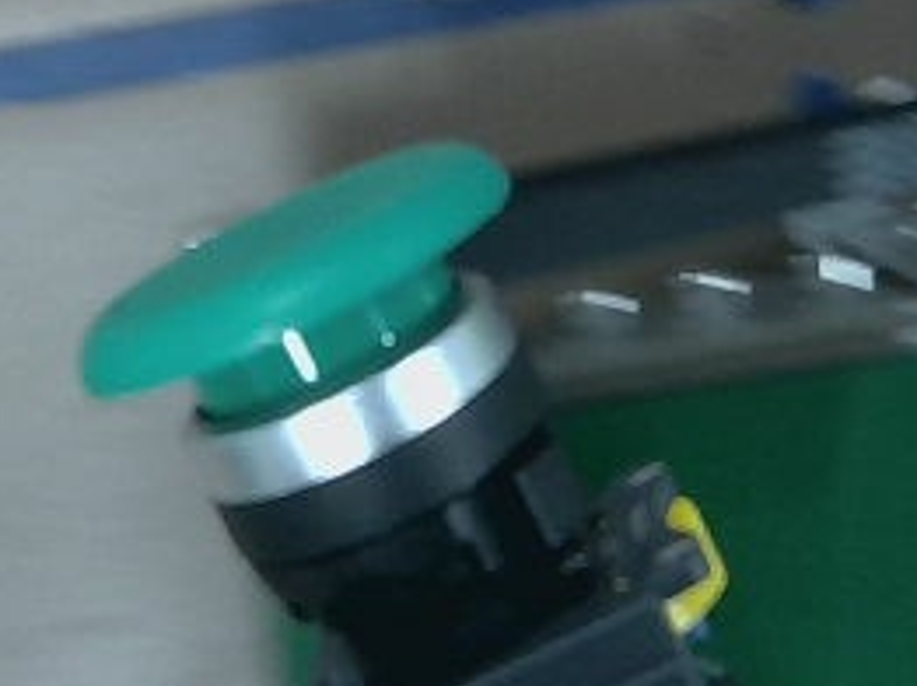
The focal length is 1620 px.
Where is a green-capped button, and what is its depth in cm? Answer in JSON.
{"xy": [323, 285], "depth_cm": 14.2}
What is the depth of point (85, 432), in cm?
26.5
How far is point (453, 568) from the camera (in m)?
0.141
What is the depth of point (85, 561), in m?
0.268
